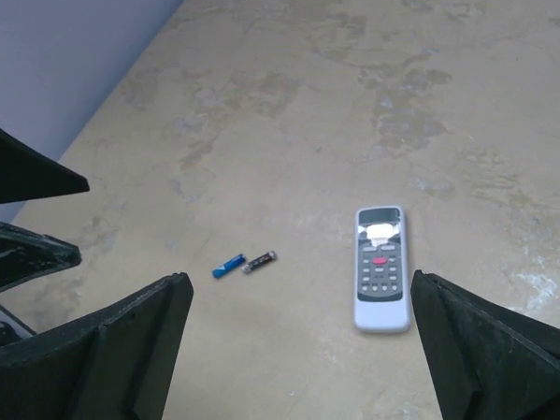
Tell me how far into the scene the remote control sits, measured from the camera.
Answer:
About 0.398 metres from the camera.
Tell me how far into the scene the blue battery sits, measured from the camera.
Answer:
About 0.483 metres from the camera.
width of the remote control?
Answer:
Close to 0.053 metres.
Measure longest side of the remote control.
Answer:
Roughly 0.133 metres.
